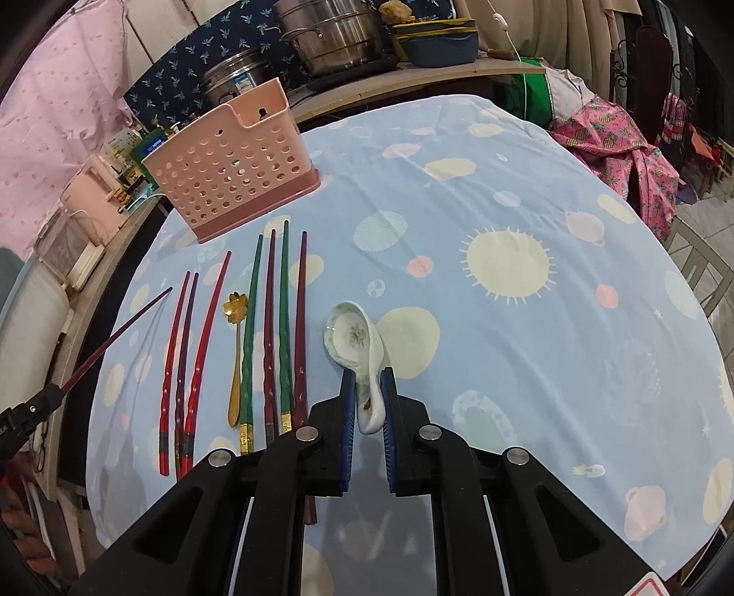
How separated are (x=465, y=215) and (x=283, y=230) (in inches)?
6.99

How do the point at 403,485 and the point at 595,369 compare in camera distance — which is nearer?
the point at 403,485

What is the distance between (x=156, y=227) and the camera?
1.947 feet

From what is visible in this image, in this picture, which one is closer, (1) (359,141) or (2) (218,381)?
(2) (218,381)

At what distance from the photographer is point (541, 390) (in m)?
0.129

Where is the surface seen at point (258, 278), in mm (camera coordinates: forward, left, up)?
(248, 102, 28)

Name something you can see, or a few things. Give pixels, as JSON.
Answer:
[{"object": "white spoon", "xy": [355, 339]}]

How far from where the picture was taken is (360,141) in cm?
36.2

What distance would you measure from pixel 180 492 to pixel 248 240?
0.289 metres

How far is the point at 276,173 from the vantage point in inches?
11.28

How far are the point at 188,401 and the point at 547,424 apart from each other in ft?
0.829

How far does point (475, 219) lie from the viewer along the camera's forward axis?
20.8 cm

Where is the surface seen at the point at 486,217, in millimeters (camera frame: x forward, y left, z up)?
(207, -95, 73)

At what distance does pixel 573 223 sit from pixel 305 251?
23.3 cm

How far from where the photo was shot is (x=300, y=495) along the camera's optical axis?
5.4cm

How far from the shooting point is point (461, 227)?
0.208 meters

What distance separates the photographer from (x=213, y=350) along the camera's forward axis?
21.7cm

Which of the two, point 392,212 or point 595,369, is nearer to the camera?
point 595,369
